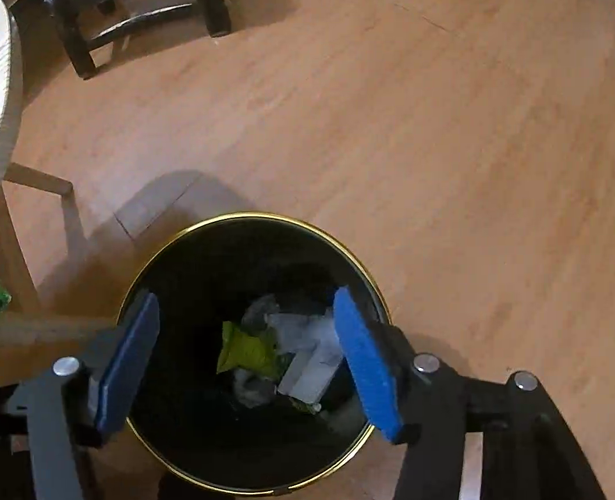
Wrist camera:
point (x=263, y=493) depth estimate: 233mm
dist point (x=337, y=386) to point (x=76, y=53): 926mm
farther object (point (x=249, y=88) | point (x=337, y=386)): Point (x=249, y=88)
